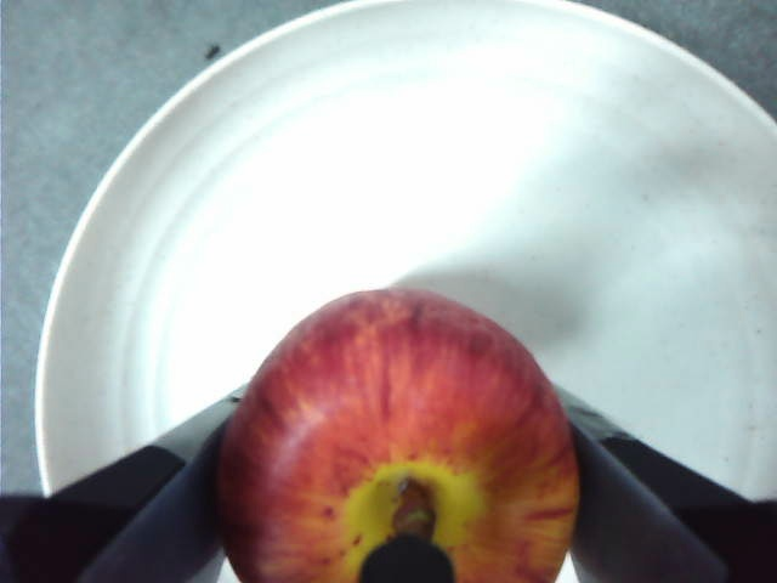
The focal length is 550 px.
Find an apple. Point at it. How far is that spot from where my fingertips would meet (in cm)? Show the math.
Where the fingertips would meet: pixel (397, 395), depth ~ 13.4 cm
Apple: pixel (397, 418), depth ~ 8.5 cm
Forward = object depth - fingertip depth = 8.5 - 13.4 = -4.9 cm
Right of the fingertips ~ 0.0 cm
Down from the fingertips ~ -0.6 cm
Straight-line distance = sqrt(forward**2 + right**2 + down**2) = sqrt((-4.9)**2 + 0.0**2 + (-0.6)**2) = 4.9 cm
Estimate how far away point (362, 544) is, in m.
0.09
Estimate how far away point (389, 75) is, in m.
0.14
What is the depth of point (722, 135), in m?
0.13
